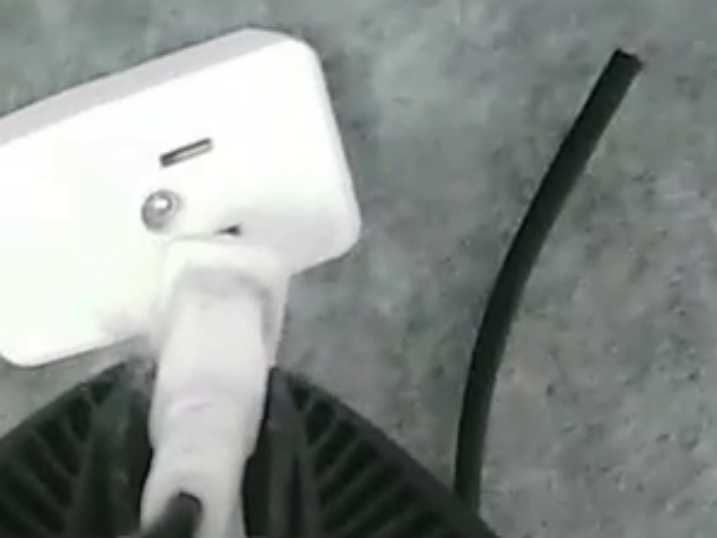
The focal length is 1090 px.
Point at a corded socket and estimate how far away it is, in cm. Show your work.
Location: (66, 199)
Endpoints: (81, 88), (158, 308)
Size in the image = sqrt((158 - 81)^2 + (308 - 88)^2) = 233 px
Real size ≈ 3.0 cm
Distance = focal length * real size / size in the image = 1090 * 3.0 / 233 = 14.0 cm
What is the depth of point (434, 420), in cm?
17.8
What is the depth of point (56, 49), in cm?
14.5
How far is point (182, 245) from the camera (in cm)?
13.7
